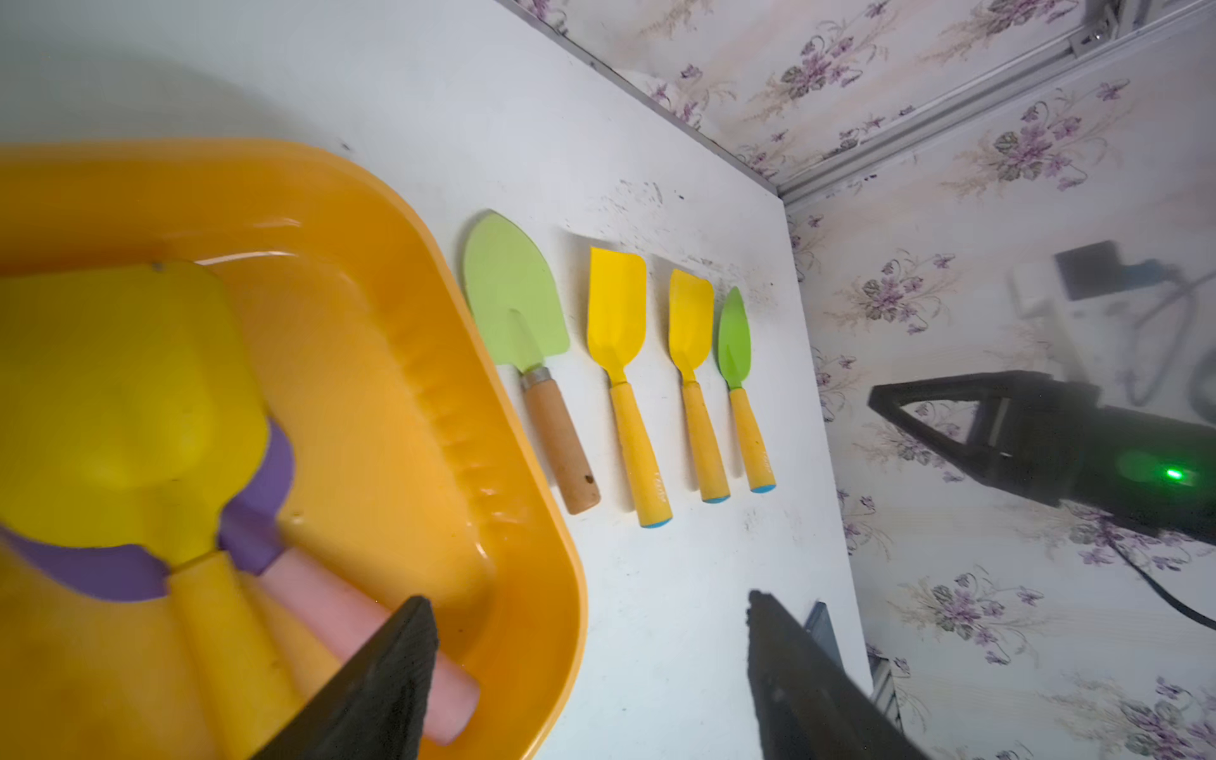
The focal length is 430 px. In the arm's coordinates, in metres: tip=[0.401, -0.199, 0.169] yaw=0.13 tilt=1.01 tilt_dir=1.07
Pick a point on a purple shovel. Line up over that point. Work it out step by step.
Purple shovel: at (310, 586)
Going straight down, the gripper lands at: (374, 558)
Error right in the picture ~ -0.027 m
Error up in the picture ~ -0.008 m
Picture right, in the arm's axes = (cos(yaw), sin(yaw)) = (cos(0.13), sin(0.13)) = (0.992, 0.130)
Picture up, in the arm's axes = (-sin(yaw), cos(yaw)) = (-0.130, 0.992)
Move = error right * picture right + error up * picture up = -0.027 * (0.992, 0.130) + (-0.008) * (-0.130, 0.992) = (-0.026, -0.011) m
Goal = tip + move = (0.401, -0.199) + (-0.026, -0.011) = (0.375, -0.210) m
Length of the move = sqrt((-0.026)**2 + (-0.011)**2) = 0.028 m
Lined up already (within 0.02 m)? 0.028 >= 0.02, so no
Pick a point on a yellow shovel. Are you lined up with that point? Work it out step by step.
Yellow shovel: at (124, 408)
Going straight down, the gripper lands at: (374, 558)
Error right in the picture ~ -0.093 m
Error up in the picture ~ 0.052 m
Picture right, in the arm's axes = (cos(yaw), sin(yaw)) = (cos(0.13), sin(0.13)) = (0.992, 0.130)
Picture up, in the arm's axes = (-sin(yaw), cos(yaw)) = (-0.130, 0.992)
Move = error right * picture right + error up * picture up = -0.093 * (0.992, 0.130) + 0.052 * (-0.130, 0.992) = (-0.099, 0.039) m
Goal = tip + move = (0.401, -0.199) + (-0.099, 0.039) = (0.302, -0.160) m
Length of the move = sqrt((-0.099)**2 + 0.039**2) = 0.106 m
Lined up (within 0.02 m)? 0.106 >= 0.02, so no
